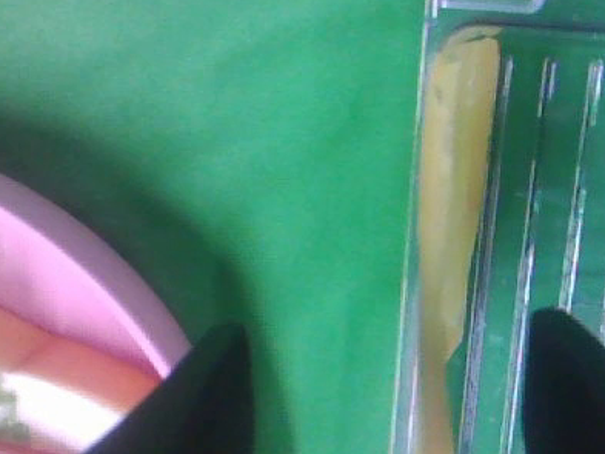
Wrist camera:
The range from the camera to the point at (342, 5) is 7.5 in.
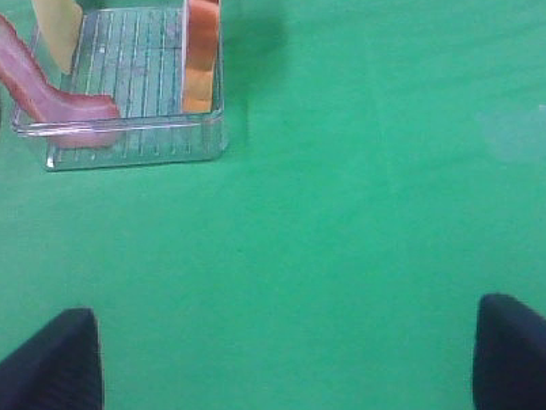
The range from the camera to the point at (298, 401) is 14.2 in.
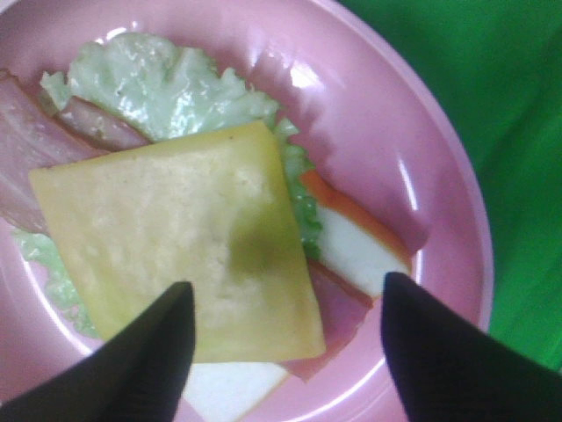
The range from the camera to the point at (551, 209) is 6.1 in.
